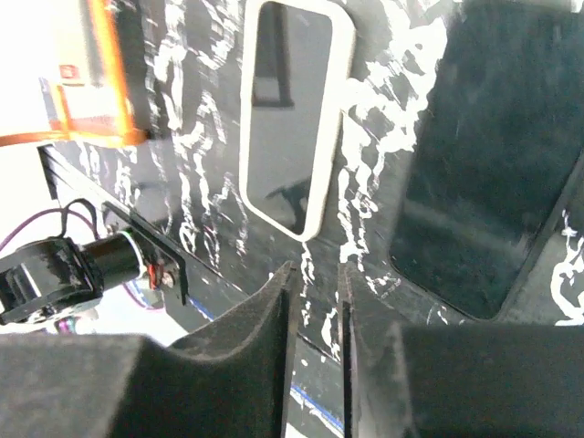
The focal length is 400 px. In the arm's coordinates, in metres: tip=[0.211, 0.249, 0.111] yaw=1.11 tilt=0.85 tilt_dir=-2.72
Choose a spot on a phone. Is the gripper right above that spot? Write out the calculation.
Phone: at (298, 31)
Where the gripper would land: (433, 207)
Error right in the picture ≈ -0.087 m
Error up in the picture ≈ 0.091 m
Picture right, in the arm's axes = (cos(yaw), sin(yaw)) = (cos(1.11), sin(1.11)) = (0.445, 0.896)
Picture up, in the arm's axes = (-sin(yaw), cos(yaw)) = (-0.896, 0.445)
Move = error right · picture right + error up · picture up = -0.087 · (0.445, 0.896) + 0.091 · (-0.896, 0.445) = (-0.120, -0.037) m
Target = tip + move = (0.211, 0.249) + (-0.120, -0.037) = (0.091, 0.212) m
Distance to move = √((-0.120)² + (-0.037)²) = 0.126 m
Lined up (within 0.02 m)? 0.126 ≥ 0.02, so no
